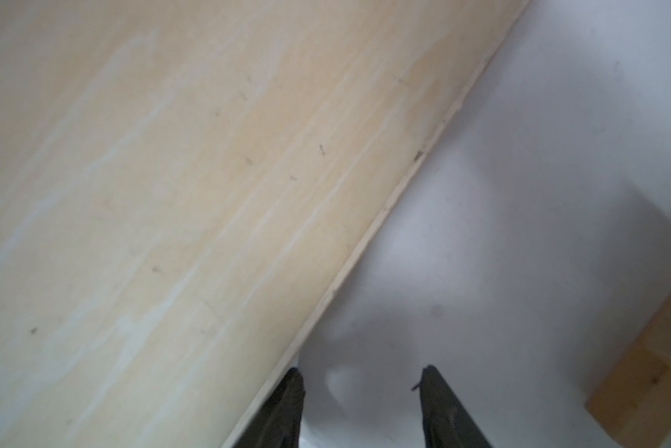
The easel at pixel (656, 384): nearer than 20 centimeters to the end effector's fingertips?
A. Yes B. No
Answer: A. Yes
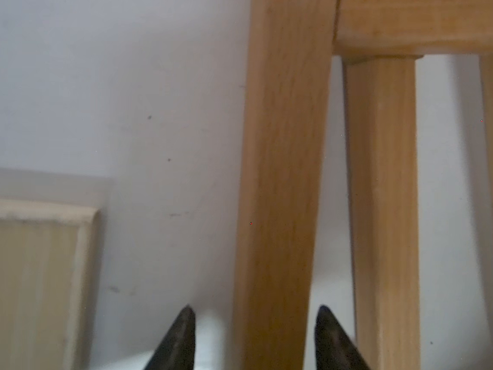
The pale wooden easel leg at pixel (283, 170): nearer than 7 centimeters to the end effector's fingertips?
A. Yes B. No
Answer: A. Yes
